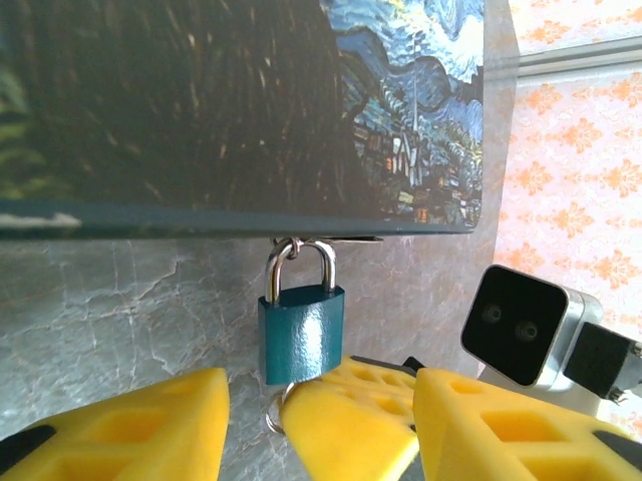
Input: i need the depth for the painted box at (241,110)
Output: It's 59 millimetres away.
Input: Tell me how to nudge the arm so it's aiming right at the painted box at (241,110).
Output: Move 12 millimetres to the left and 64 millimetres up.
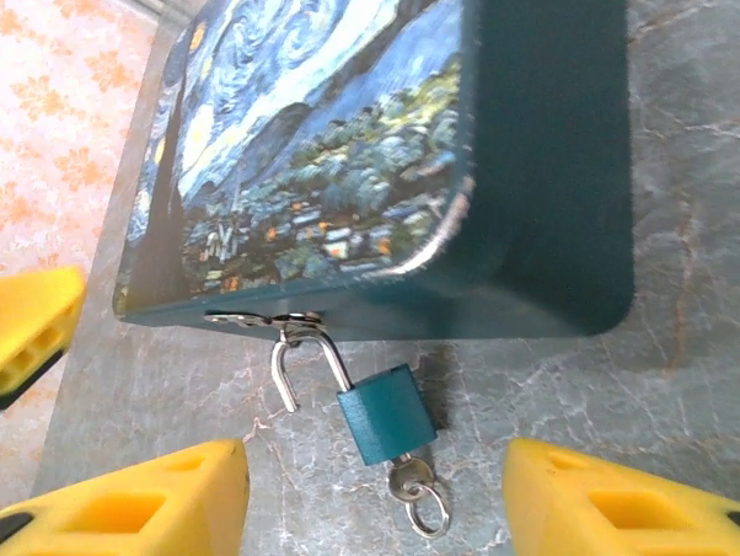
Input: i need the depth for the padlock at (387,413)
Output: It's 146 millimetres away.
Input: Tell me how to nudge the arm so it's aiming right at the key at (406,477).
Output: Move 10 millimetres to the right and 54 millimetres down.
